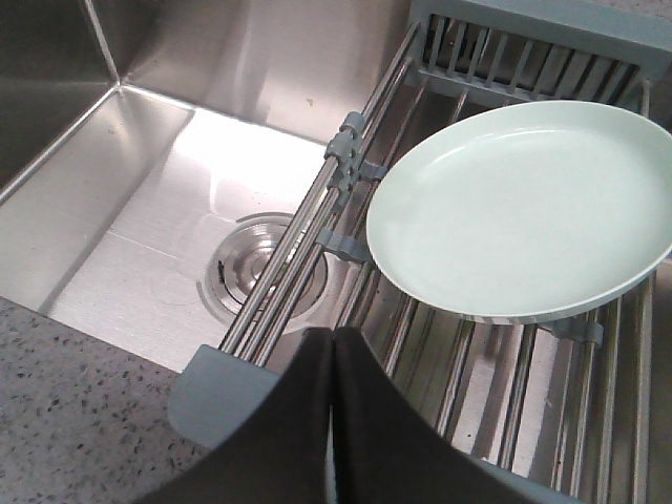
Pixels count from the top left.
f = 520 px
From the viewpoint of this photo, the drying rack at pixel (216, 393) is 0.20m away.
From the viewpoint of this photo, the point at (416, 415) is 0.08m away.
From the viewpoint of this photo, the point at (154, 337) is 0.45m away.
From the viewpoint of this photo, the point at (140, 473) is 0.19m away.
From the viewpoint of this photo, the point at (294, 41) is 0.49m away.
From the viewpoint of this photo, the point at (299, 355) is 0.10m away.
